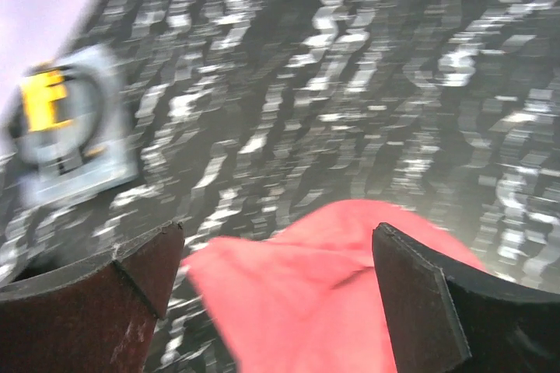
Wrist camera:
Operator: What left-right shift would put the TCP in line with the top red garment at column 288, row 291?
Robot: 0.004 m right.
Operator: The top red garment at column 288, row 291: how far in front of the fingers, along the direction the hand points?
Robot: 0.064 m.
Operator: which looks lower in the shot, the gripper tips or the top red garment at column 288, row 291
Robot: The top red garment at column 288, row 291.
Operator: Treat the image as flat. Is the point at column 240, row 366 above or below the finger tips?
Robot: Below.
